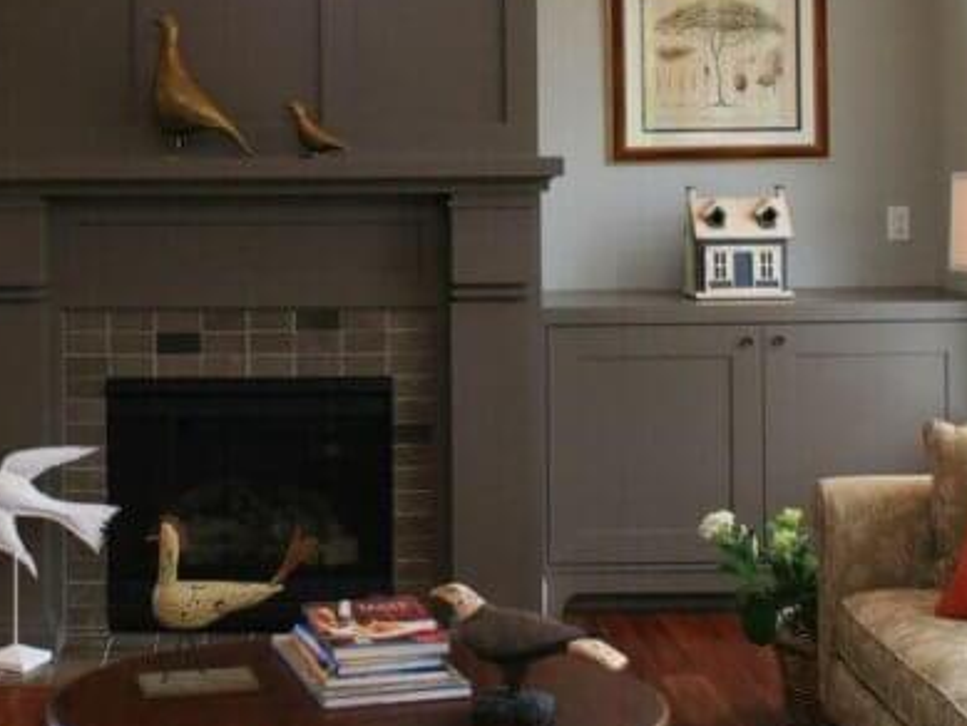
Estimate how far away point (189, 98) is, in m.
5.578
